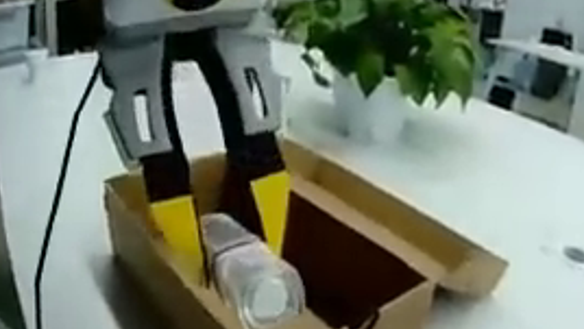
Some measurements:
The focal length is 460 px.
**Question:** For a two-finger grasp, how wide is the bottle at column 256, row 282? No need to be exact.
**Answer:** 1 in

